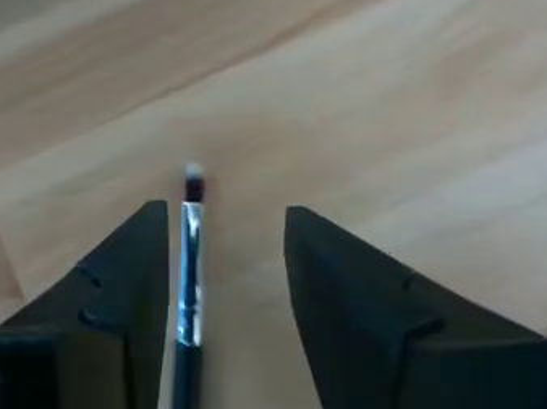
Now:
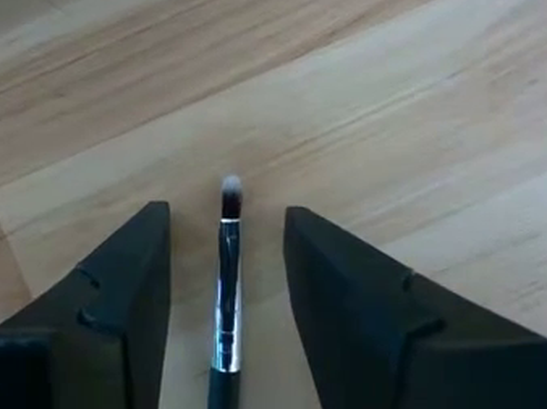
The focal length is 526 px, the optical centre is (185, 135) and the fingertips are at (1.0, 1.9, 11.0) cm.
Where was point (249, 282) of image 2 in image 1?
[214, 263]
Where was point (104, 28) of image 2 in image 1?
[89, 28]
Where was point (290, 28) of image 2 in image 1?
[253, 26]
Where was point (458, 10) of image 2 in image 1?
[410, 7]
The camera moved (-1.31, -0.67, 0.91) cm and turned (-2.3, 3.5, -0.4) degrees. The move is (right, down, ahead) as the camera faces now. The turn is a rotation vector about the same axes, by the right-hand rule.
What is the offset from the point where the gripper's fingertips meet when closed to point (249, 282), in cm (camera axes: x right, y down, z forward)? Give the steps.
Same point in image 1: (214, 263)
Lens distortion: small
With the camera's turn undone = (214, 263) rotated by (2.3, -3.5, 0.4) degrees = (181, 241)
Disparity in x = 181 - 249 = -68 px
Pixels from centre = 181 - 185 = -4 px
Depth = (focal length × move right - pixels from centre × move ahead) / disparity = (526 × (-1.31) - (-4) × 0.91) / (-68) = (-689.06 - (-3.64)) / (-68) = -685.42 / (-68) = 10.1 cm
Right of the camera = (x - centre x) × depth / focal length = (249 - 185) × 10.1 / 526 = 1.2 cm
Down from the camera = (y - centre y) × depth / focal length = (282 - 135) × 10.1 / 526 = 2.8 cm
From the fingertips = (right, down, depth) - fingertips = (1.2, 2.8, 10.1) - (1.0, 1.9, 11.0) = (0.2, 0.9, -0.9) cm
Would the fingertips close on that exact spot? yes
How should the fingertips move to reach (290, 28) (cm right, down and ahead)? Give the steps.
Same point in image 1: (253, 26)
Lens distortion: small
With the camera's turn undone = (253, 26) rotated by (2.3, -3.5, 0.4) degrees = (222, 5)
Disparity in x = 222 - 290 = -68 px
Pixels from centre = 222 - 185 = 37 px
Depth = (focal length × move right - pixels from centre × move ahead) / disparity = (526 × (-1.31) - 37 × 0.91) / (-68) = (-689.06 - 33.67) / (-68) = -722.73 / (-68) = 10.6 cm
Right of the camera = (x - centre x) × depth / focal length = (290 - 185) × 10.6 / 526 = 2.1 cm
Down from the camera = (y - centre y) × depth / focal length = (28 - 135) × 10.6 / 526 = -2.2 cm
From the fingertips = (right, down, depth) - fingertips = (2.1, -2.2, 10.6) - (1.0, 1.9, 11.0) = (1.1, -4.1, -0.4) cm
Would the fingertips close on that exact spot? no
